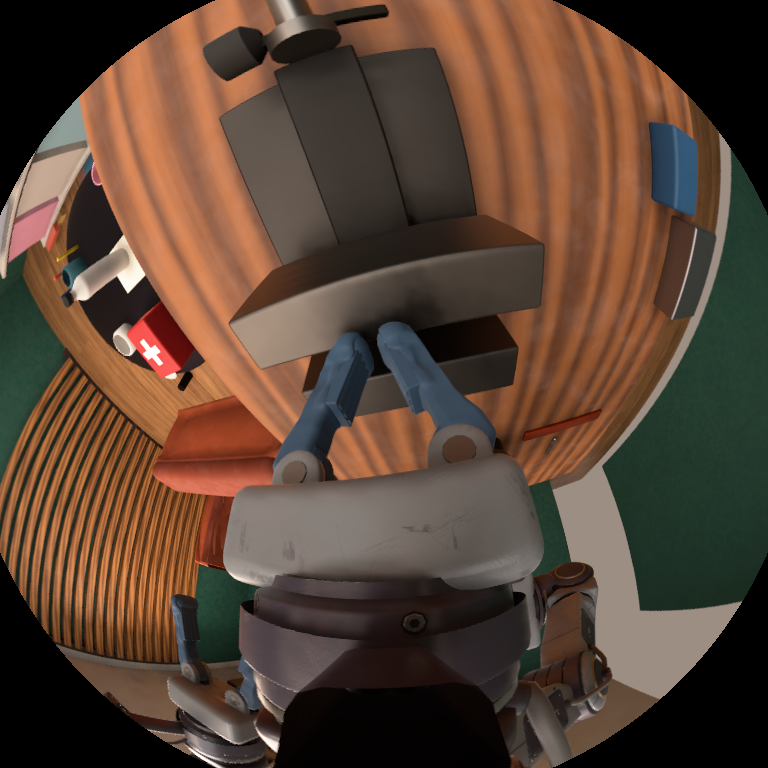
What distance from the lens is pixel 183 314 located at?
0.711 feet

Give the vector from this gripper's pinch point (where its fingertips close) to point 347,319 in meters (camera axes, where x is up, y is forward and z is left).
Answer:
(0.011, -0.010, 0.012)

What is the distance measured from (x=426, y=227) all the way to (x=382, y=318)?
0.231 ft

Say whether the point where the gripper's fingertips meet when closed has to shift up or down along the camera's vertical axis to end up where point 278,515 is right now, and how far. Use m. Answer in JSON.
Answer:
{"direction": "down", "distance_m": 0.048}

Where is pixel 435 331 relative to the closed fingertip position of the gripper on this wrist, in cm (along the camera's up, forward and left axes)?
(2.1, 6.6, -4.4)

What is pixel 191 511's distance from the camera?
225.4cm

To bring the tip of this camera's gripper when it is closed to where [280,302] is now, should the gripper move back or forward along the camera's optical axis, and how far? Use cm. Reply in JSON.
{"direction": "back", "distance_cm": 1.8}

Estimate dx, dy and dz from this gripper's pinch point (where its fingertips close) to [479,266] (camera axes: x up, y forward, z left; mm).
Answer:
(31, -28, -44)

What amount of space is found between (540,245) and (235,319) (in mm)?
146

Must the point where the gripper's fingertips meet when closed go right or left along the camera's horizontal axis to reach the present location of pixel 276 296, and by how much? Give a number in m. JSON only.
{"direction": "left", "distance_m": 0.047}

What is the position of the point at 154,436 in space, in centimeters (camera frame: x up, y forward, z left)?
(-59.9, 199.8, 261.8)

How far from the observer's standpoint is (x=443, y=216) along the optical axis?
0.16 m

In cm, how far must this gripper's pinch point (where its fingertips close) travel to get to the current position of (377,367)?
5.6

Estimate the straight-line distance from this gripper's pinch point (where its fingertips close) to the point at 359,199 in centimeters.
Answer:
9.7

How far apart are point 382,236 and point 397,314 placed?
0.206ft

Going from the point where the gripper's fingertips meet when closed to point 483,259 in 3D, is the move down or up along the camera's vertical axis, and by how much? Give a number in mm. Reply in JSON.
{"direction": "up", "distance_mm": 33}

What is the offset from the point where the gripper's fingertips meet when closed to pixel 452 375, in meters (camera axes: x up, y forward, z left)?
(-0.013, 0.050, -0.052)

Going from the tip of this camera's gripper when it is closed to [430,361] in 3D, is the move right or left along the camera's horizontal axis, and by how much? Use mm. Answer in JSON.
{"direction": "right", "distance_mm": 22}

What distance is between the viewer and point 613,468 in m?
2.84

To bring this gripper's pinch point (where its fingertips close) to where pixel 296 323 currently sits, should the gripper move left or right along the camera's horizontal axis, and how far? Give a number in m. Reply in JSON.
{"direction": "left", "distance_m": 0.037}
